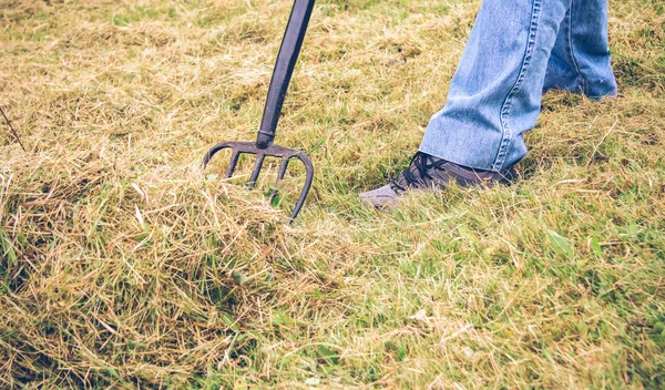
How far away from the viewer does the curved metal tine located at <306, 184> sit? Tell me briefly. 3.9 feet.
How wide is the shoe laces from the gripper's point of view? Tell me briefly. I'd say 0.2 feet.
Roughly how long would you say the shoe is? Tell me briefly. 0.9 feet or so.
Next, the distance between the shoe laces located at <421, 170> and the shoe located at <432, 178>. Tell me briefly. I'd say 0.1 feet.
